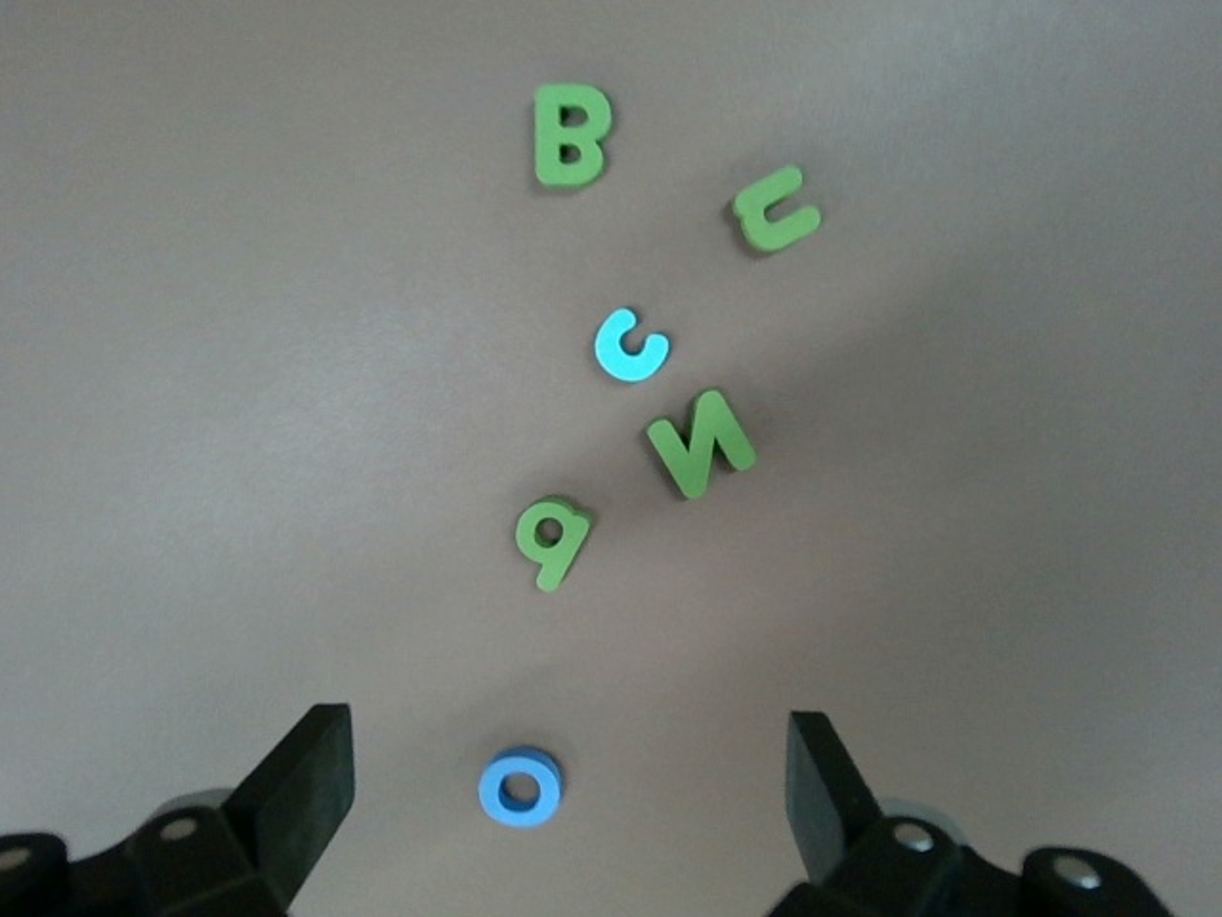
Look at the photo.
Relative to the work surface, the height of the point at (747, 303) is 0.0 cm.
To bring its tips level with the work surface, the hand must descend 12.0 cm.
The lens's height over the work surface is 26.9 cm.
